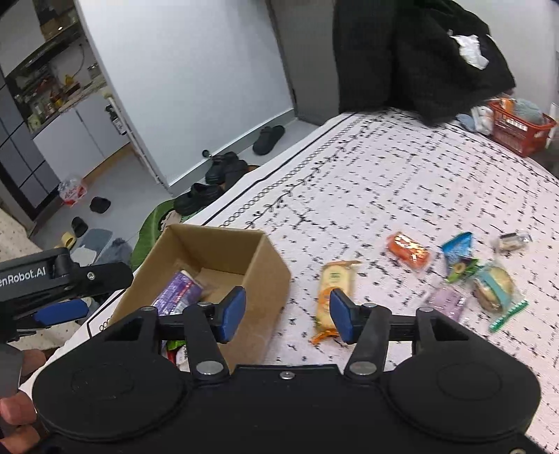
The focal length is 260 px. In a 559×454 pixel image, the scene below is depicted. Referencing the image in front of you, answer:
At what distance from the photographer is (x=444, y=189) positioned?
345 mm

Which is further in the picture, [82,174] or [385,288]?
[82,174]

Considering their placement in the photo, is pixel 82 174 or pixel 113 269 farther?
pixel 82 174

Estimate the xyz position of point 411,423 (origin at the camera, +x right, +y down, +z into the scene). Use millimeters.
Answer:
(24, 38, 36)

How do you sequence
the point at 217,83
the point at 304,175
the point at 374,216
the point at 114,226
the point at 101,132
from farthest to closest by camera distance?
the point at 101,132
the point at 114,226
the point at 217,83
the point at 304,175
the point at 374,216

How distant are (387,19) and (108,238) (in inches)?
61.96

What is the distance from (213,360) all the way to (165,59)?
4.331 ft

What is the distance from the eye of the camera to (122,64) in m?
0.809

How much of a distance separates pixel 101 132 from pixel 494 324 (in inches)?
103.31

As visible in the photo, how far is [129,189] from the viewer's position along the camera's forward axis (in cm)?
153.8

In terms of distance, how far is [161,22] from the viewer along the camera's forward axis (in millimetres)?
804

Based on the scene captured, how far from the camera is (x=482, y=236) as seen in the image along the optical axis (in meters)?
0.280

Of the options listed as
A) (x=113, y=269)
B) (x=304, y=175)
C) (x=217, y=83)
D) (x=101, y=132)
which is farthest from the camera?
(x=101, y=132)

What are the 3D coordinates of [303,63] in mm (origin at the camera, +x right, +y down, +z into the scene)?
(91, -924, 1230)

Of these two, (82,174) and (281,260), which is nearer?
(281,260)

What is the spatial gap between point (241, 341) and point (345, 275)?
0.457 feet

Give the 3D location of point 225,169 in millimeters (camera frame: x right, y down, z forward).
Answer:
(-307, -304, 1255)

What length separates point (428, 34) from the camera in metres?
0.359

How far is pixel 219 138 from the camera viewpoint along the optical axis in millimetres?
1348

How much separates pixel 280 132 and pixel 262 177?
1.109m

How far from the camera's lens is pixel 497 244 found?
262mm

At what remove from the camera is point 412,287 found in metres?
0.274

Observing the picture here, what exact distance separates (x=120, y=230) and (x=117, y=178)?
71.7cm
